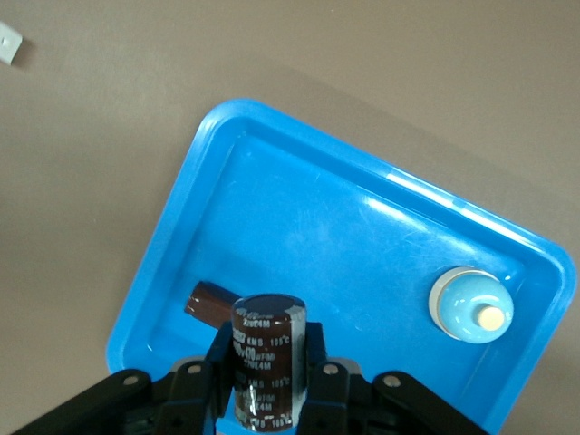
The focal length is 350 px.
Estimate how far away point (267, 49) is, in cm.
29.4
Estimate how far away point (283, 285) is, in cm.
31.3
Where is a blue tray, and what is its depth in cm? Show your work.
Location: (278, 207)
Edges: (158, 225), (524, 381)
Apparent span = sqrt((524 - 158)**2 + (381 - 225)**2) = 398 px
Actual span ~ 32.5 cm
Depth = focal length * actual span / apparent span = 350 * 32.5 / 398 = 28.6 cm
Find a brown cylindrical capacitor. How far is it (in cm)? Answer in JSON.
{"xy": [268, 322], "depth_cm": 12.8}
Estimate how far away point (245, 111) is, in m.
0.27
